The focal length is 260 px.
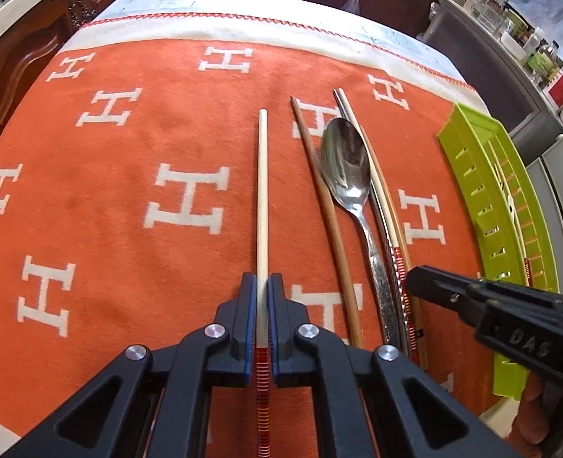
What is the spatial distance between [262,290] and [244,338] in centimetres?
4.5

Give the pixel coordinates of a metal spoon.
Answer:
(345, 169)

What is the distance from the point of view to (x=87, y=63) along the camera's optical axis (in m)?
0.17

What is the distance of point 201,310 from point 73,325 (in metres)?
0.08

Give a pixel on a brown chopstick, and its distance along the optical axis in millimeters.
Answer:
[333, 232], 158 millimeters

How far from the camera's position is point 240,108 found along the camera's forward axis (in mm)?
182

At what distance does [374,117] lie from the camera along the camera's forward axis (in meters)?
0.21

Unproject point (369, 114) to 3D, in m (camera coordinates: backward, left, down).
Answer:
(-0.213, -0.082, -0.103)

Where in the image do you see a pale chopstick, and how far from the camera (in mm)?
[261,198], 153 mm

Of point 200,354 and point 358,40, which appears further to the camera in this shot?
point 358,40

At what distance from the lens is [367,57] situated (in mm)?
257

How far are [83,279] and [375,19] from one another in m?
1.11

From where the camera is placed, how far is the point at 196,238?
14.2 cm

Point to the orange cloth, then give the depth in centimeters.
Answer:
[102,207], 13.3 centimeters

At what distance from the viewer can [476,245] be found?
19.4cm

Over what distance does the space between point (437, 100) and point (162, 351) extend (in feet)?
1.23

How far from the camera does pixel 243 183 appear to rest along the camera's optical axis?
160mm

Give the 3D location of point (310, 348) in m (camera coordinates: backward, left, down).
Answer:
(-0.078, -0.010, 0.039)

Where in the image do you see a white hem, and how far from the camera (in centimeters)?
(228, 28), 22.3 centimeters

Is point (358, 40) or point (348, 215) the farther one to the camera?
point (358, 40)

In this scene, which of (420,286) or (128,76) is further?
(128,76)

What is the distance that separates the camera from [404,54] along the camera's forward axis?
0.31 meters
